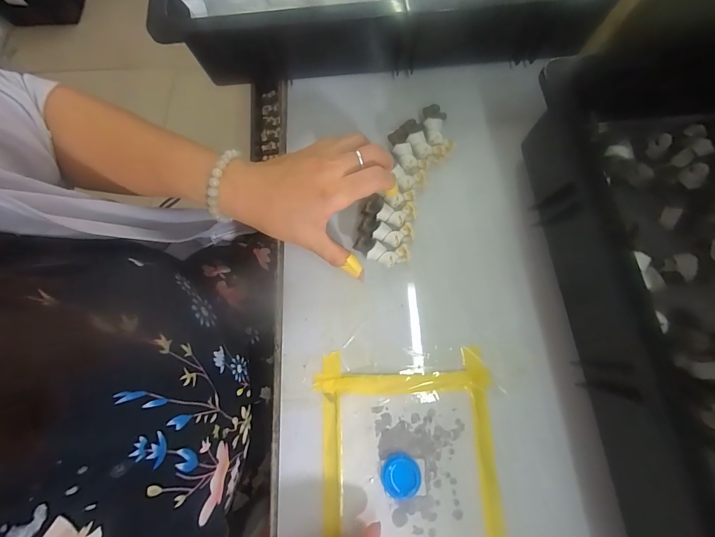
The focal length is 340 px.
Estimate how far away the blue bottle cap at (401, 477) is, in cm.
26.3
